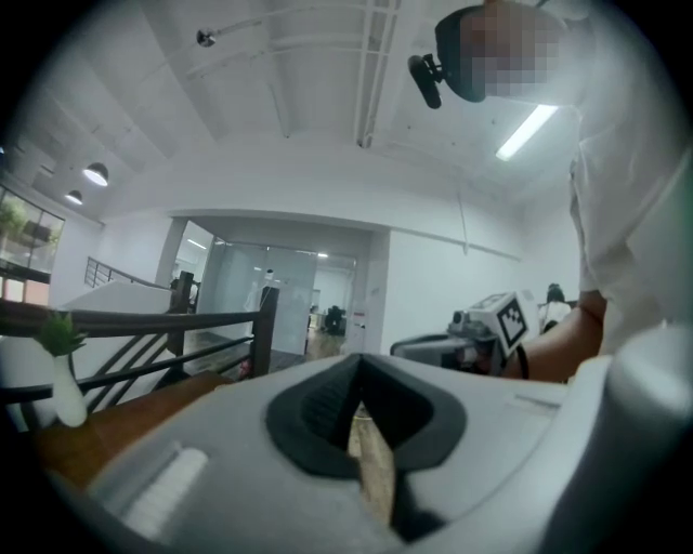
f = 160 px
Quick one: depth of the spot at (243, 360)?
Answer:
About 1.17 m.
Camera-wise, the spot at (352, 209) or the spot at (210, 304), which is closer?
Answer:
The spot at (352, 209).
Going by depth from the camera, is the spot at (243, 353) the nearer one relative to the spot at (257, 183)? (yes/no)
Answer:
No.
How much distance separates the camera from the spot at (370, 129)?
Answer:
About 1.69 m.
